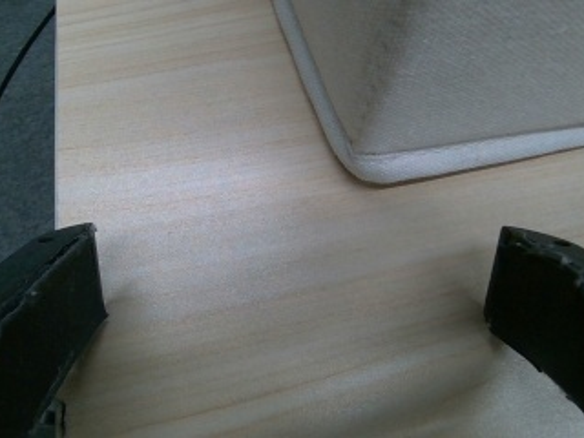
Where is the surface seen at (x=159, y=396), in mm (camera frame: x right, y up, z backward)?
(-30, -41, -88)

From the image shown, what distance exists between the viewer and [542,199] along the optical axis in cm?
11.9

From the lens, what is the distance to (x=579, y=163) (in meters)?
0.126

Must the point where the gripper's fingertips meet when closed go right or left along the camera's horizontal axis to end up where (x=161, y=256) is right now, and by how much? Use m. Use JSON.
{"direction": "left", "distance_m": 0.034}

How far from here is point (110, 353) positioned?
9.1 centimetres

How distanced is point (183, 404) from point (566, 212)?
115 mm

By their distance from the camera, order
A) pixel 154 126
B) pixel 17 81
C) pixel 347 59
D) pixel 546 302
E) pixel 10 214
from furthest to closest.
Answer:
pixel 17 81 > pixel 10 214 > pixel 154 126 > pixel 347 59 > pixel 546 302

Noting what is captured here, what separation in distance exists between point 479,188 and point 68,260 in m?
0.109

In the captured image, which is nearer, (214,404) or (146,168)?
(214,404)

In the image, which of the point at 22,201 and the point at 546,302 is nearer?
the point at 546,302

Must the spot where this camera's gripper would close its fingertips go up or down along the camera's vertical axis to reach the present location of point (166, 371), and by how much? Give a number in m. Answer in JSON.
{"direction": "down", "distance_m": 0.028}

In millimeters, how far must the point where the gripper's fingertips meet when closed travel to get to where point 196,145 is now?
42

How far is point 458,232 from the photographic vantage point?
112 mm

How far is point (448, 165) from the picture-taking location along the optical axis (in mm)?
115

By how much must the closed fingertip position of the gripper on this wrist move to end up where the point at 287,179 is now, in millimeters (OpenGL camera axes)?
(-1, 19, -1)

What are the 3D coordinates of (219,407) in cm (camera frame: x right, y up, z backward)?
(-1.6, -4.3, -8.8)

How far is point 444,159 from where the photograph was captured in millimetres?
114

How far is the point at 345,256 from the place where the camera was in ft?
0.349

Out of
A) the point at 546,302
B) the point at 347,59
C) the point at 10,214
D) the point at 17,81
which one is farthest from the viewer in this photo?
the point at 17,81

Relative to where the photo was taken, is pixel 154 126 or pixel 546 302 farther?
pixel 154 126

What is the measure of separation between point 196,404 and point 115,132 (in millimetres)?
82

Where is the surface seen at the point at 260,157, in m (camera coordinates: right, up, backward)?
(-0.010, 0.018, -0.118)

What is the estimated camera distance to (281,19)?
0.140m

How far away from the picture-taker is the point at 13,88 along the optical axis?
909mm

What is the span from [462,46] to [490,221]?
0.051 metres

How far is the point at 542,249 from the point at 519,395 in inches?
1.56
